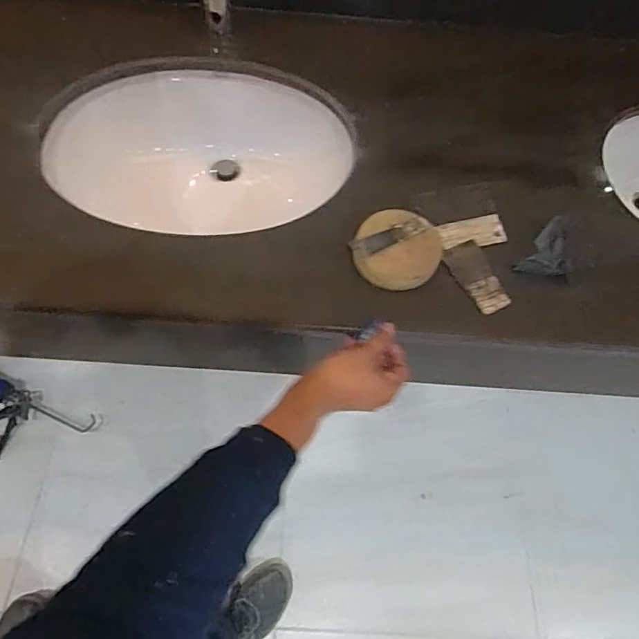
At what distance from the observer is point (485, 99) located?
2.473 feet

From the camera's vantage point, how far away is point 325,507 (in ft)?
4.175

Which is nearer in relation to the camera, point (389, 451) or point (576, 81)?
point (576, 81)

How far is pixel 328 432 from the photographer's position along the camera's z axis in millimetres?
1343

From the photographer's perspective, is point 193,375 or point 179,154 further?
point 193,375

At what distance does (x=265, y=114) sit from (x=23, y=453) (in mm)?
1089

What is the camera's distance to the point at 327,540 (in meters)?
1.234

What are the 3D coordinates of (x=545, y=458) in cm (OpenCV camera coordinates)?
(59.5, 36.5, 129.1)

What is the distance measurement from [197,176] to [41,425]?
34.27 inches

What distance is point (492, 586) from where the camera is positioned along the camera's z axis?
117.0 cm

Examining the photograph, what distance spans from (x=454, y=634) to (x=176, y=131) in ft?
3.999

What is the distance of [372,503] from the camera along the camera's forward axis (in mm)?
1268

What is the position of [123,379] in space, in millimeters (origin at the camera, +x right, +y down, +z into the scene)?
(-548, 167, 1370)

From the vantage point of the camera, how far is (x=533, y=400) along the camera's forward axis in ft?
4.473

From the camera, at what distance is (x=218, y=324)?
574mm

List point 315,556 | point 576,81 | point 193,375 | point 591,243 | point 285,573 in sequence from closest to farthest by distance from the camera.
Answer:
point 591,243, point 576,81, point 285,573, point 315,556, point 193,375

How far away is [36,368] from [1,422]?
160mm

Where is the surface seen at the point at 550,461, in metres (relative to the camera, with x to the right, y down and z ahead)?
(0.607, 0.374, 1.290)

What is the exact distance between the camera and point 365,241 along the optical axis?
590 millimetres

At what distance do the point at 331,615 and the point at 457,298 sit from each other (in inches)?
36.09

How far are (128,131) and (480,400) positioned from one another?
1.068m

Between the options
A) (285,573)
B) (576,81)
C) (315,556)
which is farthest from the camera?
(315,556)

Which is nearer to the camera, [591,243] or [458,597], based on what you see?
[591,243]
